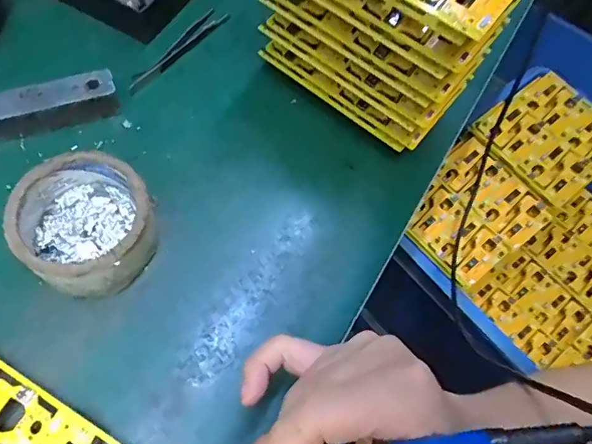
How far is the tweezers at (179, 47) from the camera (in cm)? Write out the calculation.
Edge pixels: (129, 92), (227, 14)
Physical size across the view: about 10.6 cm
Apparent size = sqrt((227 - 129)^2 + (92 - 14)^2) = 125 px
Focal length: about 480 px
Depth = focal length * physical size / apparent size = 480 * 10.6 / 125 = 40.7 cm
